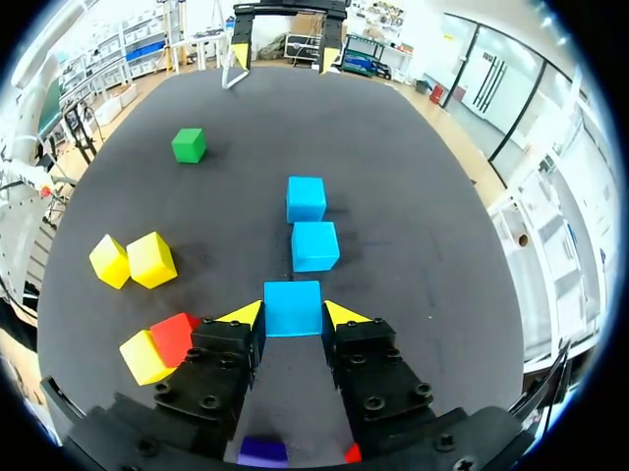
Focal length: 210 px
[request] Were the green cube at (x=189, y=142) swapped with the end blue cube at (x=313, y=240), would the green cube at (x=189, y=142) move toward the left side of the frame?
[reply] no
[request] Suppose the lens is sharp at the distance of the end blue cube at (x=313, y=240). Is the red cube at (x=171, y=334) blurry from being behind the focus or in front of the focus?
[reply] in front of the focus
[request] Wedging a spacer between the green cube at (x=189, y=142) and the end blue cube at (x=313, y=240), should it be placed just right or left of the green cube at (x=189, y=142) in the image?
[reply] right
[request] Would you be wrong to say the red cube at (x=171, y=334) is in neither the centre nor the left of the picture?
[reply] yes
